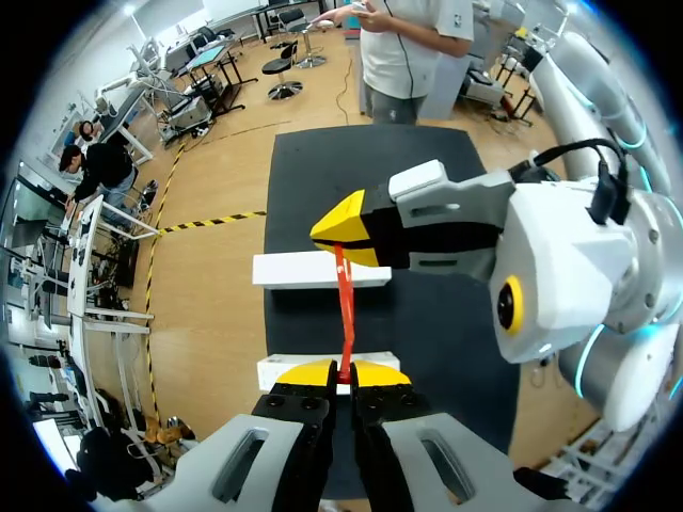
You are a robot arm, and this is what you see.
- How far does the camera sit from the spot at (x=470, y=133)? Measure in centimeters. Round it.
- Approximately 159 centimeters.
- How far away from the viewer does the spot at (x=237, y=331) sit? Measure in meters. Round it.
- Approximately 1.28 meters.
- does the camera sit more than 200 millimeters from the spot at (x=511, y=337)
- No.
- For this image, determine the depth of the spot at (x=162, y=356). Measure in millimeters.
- Approximately 1239 millimeters.
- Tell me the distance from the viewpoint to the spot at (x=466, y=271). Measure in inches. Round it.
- Approximately 6 inches.
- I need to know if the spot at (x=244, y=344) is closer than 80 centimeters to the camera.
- No.
